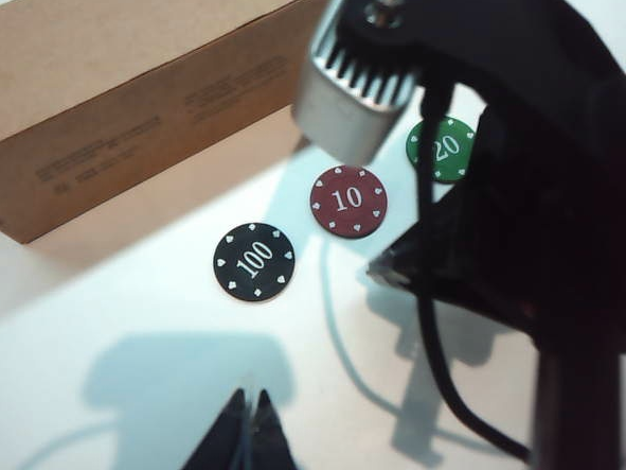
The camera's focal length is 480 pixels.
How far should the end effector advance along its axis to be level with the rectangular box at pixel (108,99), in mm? 118 millimetres
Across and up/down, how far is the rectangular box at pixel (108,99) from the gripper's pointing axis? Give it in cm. 6.4 centimetres to the left; 2.9 centimetres up
